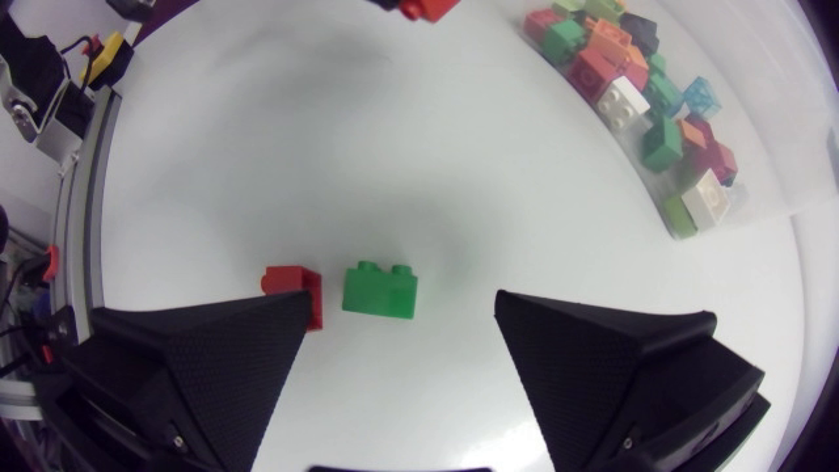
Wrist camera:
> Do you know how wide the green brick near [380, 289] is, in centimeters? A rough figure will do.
2
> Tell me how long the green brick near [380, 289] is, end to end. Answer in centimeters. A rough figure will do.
3
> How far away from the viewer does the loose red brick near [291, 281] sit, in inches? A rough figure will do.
5
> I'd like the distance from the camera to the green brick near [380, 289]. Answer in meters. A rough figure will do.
0.13
